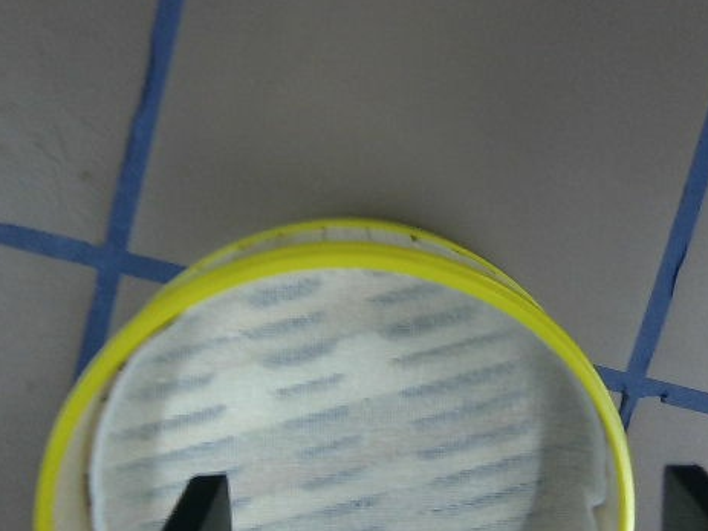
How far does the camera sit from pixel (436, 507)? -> 12.1 inches
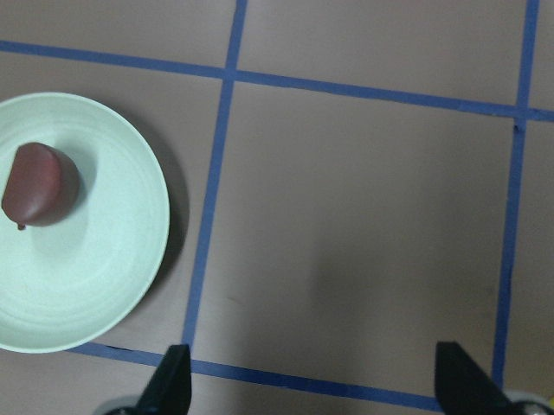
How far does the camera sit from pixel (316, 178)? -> 13.0 inches
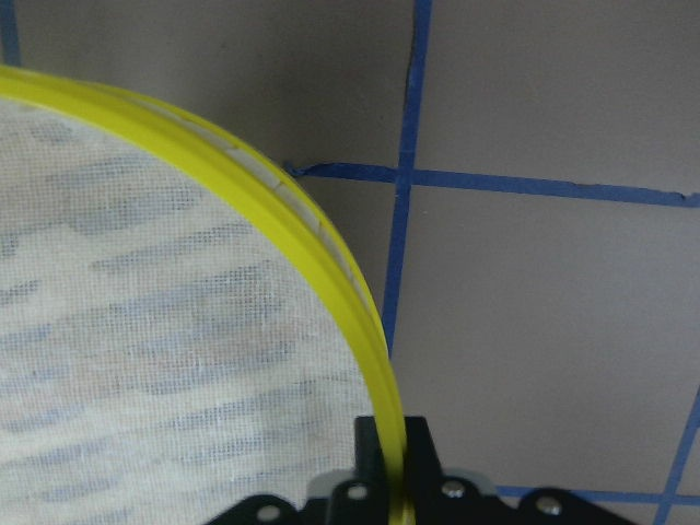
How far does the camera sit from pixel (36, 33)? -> 11.5 inches
